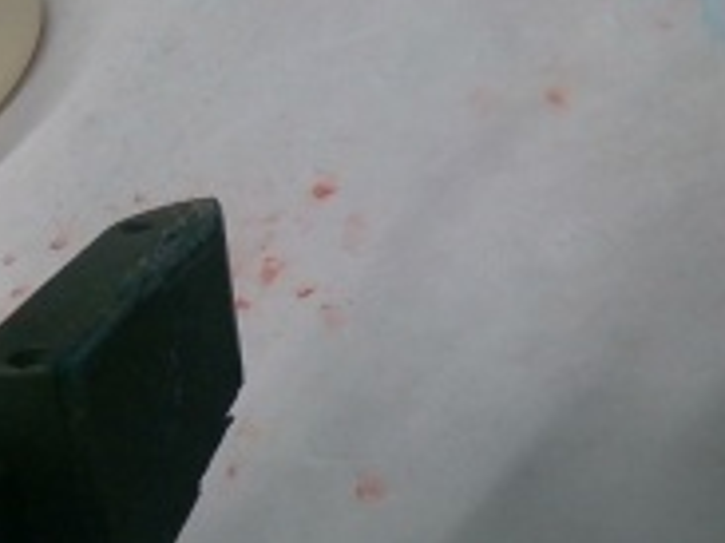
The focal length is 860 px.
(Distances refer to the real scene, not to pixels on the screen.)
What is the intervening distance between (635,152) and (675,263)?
0.073 feet

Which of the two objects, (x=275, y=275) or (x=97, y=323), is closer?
(x=97, y=323)

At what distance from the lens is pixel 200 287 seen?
0.330 ft

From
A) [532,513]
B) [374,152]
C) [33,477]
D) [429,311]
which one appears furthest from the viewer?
[374,152]

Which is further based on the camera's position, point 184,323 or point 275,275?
point 275,275

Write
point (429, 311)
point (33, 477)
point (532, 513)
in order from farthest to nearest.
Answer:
point (429, 311) → point (532, 513) → point (33, 477)

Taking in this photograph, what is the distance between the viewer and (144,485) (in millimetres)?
85

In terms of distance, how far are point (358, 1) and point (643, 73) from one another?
6.5 cm

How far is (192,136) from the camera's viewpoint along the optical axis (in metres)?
0.18

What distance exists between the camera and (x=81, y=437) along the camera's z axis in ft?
0.25

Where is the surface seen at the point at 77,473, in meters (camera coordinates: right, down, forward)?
(-0.024, 0.017, 0.077)

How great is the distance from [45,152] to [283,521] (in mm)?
108

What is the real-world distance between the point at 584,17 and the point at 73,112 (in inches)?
4.49

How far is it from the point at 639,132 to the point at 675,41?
0.02 m

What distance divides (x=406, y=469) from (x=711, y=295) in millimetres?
52

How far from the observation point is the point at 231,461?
14.1 centimetres

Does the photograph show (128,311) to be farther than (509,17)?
No

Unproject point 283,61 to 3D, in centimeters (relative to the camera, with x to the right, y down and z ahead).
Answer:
(-1.5, -4.3, 18.2)

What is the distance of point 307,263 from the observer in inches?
6.06

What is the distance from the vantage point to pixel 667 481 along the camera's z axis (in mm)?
110

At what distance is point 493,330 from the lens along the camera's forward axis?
13.2 cm

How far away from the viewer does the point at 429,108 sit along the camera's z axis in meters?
0.16

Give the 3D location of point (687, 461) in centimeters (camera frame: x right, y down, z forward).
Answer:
(4.4, 2.6, 11.1)
